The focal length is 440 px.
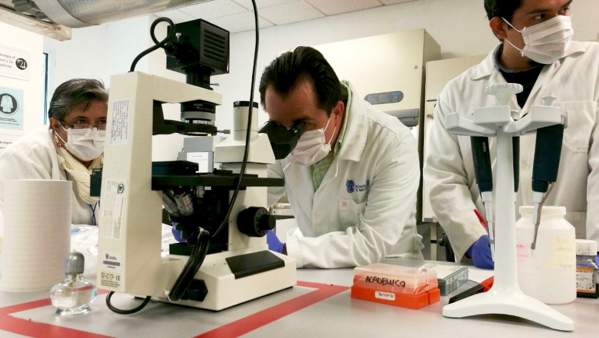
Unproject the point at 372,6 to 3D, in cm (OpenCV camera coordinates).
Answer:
(65, -145, 392)

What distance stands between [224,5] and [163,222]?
3.47m

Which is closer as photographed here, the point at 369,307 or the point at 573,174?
the point at 369,307

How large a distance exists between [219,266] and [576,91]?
133cm

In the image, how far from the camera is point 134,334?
0.62 metres

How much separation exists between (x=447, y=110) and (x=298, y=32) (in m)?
2.95

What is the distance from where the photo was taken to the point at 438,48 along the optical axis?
3549 mm

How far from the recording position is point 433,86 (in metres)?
3.13

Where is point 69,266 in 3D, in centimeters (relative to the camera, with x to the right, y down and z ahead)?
(-39, 16, 74)

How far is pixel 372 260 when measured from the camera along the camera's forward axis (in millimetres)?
1238

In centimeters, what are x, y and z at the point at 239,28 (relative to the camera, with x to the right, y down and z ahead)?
(-62, -147, 459)

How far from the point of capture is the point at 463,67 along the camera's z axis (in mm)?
3086

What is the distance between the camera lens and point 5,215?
0.85m

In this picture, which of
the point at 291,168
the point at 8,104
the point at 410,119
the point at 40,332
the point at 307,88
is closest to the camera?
the point at 40,332

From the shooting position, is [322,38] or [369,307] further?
[322,38]

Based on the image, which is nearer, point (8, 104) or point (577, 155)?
point (577, 155)

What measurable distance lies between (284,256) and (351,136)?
67 cm

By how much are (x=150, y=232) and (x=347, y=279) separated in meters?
0.50

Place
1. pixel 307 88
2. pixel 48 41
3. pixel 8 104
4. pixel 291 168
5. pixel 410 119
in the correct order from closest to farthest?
pixel 307 88 < pixel 291 168 < pixel 8 104 < pixel 410 119 < pixel 48 41

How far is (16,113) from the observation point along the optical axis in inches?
101

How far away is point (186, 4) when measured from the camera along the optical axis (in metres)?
0.94

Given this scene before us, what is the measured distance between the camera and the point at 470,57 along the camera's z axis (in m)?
3.04

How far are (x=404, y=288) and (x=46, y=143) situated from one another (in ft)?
5.06
